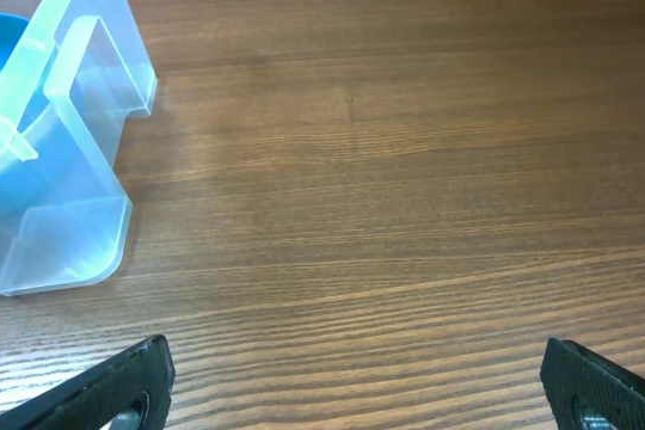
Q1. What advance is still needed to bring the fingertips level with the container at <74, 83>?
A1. 0.180 m

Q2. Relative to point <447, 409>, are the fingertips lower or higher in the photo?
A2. Higher

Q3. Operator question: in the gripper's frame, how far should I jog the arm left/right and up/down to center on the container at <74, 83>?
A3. Left by 0.185 m, up by 0.046 m

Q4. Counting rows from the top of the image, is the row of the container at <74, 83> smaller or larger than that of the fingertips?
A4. Smaller

